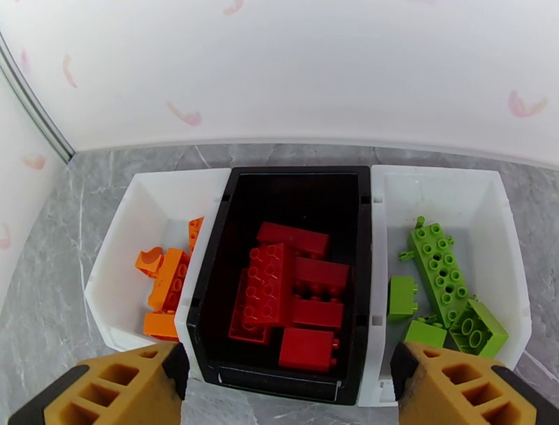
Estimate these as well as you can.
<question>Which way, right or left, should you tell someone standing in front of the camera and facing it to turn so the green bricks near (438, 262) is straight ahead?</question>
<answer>Left</answer>
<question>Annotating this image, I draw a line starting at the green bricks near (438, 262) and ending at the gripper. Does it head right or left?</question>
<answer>Left</answer>
